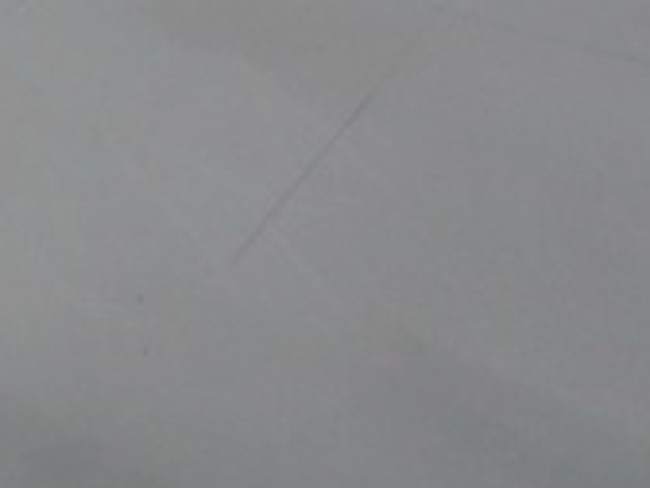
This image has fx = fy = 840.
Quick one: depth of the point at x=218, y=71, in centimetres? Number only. 23.7
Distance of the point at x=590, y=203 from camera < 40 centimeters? Yes.
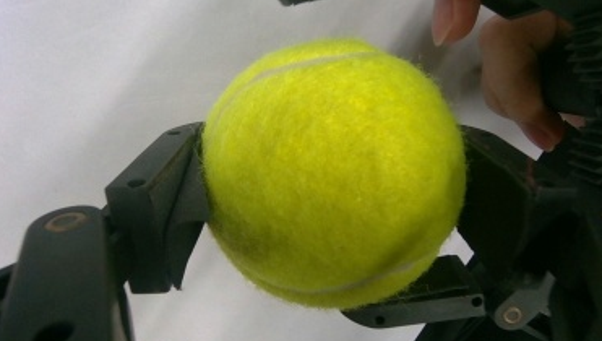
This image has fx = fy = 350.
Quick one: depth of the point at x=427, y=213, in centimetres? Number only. 6.5
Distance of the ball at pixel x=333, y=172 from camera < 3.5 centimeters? No.
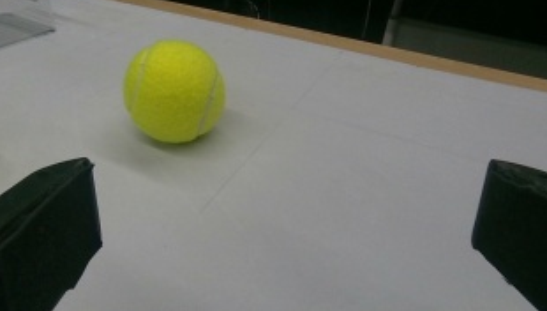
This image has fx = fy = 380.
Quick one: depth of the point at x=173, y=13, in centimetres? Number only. 48.8
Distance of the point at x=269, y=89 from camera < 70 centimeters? Yes.
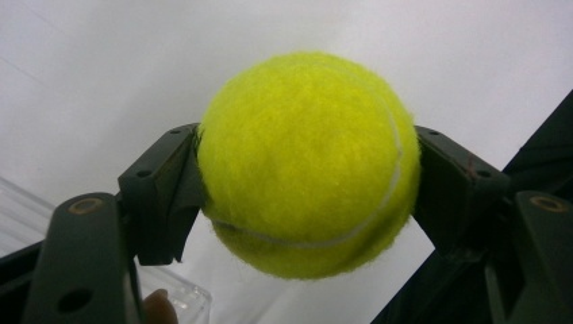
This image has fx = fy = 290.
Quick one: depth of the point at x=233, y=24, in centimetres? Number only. 16.5
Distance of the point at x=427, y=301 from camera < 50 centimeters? Yes.
